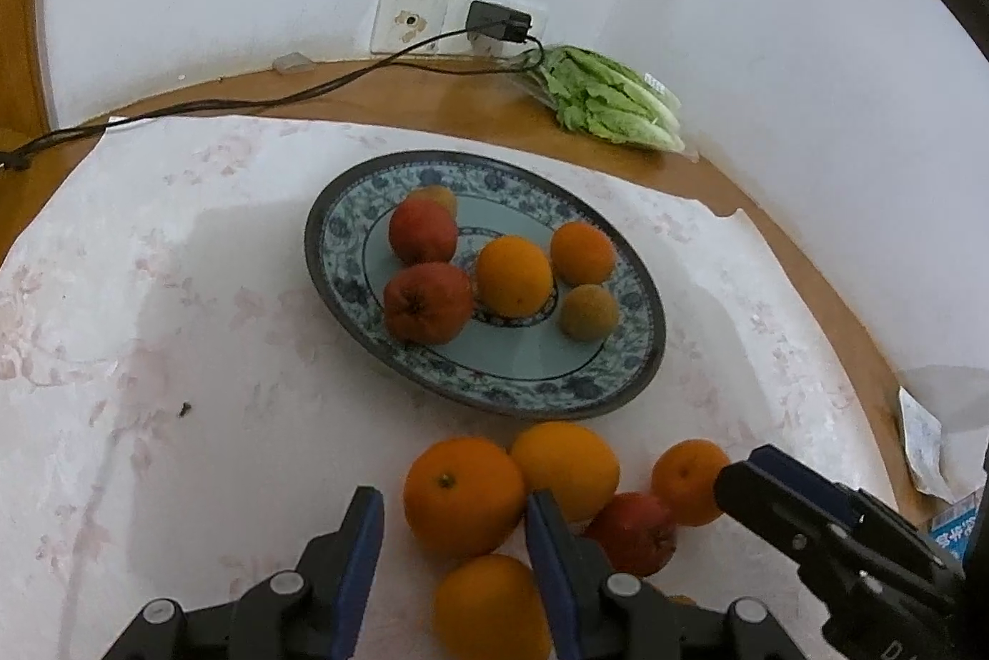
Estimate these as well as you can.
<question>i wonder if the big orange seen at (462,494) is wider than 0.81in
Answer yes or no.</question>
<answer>Yes.</answer>
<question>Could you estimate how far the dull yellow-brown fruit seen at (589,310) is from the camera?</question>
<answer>7.1in.</answer>
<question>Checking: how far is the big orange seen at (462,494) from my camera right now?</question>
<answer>4.5in.</answer>
